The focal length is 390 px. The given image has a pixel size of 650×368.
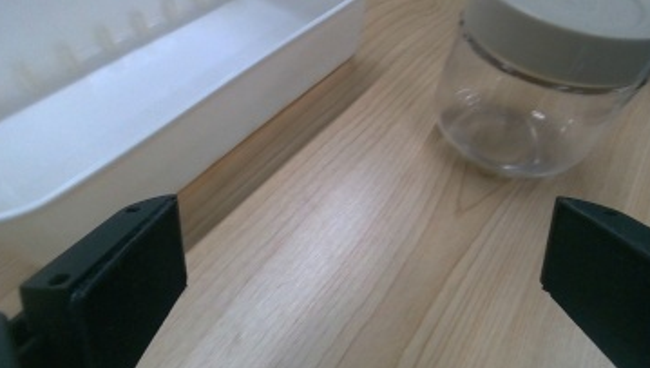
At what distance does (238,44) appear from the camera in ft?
0.87

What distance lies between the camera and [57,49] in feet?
0.75

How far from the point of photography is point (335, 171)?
202 millimetres

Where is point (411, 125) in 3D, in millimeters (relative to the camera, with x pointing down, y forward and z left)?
(-33, 225, -50)

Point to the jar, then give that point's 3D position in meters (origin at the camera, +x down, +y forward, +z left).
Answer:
(553, 78), at (-0.038, 0.142, -0.083)

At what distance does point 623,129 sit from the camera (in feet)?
0.75

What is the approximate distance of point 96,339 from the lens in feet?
0.20

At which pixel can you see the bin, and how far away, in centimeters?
[127, 86], 23.5 centimeters

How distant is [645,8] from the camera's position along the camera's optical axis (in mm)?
149

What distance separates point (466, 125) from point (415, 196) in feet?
0.14

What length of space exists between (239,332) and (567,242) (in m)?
0.12

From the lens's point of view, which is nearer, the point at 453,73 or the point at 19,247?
the point at 19,247

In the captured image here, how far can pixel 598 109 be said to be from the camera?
0.510 feet

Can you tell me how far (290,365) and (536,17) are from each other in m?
0.15

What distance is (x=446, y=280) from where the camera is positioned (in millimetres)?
167

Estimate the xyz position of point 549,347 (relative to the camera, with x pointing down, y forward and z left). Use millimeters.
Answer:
(64, 150, -87)

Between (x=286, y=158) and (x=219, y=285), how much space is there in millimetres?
74

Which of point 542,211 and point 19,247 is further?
point 542,211

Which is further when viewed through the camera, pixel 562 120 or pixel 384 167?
pixel 384 167
